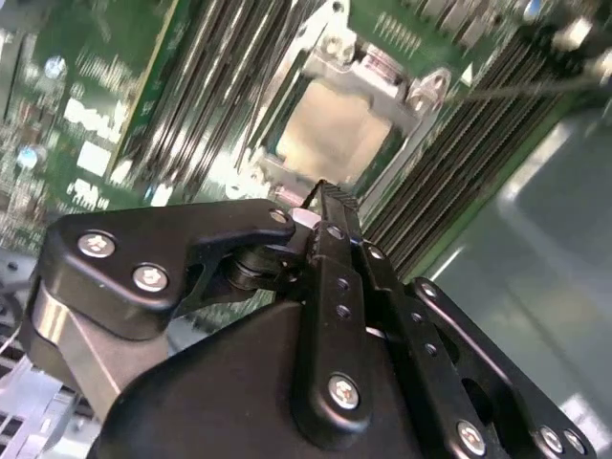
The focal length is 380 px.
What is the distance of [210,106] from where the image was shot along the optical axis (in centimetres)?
17.5

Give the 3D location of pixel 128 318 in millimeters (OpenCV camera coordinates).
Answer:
(-31, 16, 66)

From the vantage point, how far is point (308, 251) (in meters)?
0.12

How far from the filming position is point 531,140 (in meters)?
0.19

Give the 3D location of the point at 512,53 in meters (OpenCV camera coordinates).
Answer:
(0.093, -0.078, 0.167)

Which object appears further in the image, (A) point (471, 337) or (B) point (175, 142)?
(B) point (175, 142)

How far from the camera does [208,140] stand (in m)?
0.18

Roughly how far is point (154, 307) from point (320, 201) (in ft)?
0.32

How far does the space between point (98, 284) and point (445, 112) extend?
0.554 feet

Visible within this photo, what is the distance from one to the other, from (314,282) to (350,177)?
0.11m

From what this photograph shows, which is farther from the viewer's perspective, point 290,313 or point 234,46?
point 234,46

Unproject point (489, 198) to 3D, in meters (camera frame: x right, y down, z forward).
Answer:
(0.101, -0.016, 0.207)

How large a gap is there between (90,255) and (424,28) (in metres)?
0.16

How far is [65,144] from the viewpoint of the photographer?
0.603 feet

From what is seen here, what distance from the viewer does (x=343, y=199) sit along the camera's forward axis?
16.2 centimetres

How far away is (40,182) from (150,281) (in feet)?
0.55

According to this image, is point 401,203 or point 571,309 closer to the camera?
point 571,309

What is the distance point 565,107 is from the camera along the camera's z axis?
18.3cm

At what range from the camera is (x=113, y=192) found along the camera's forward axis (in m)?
0.20

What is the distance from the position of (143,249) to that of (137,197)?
0.450ft

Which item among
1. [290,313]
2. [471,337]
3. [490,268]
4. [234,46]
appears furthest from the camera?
[490,268]

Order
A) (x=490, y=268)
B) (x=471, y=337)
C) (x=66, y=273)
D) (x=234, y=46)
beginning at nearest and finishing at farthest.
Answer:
(x=66, y=273) < (x=471, y=337) < (x=234, y=46) < (x=490, y=268)

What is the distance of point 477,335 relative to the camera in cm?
11.0
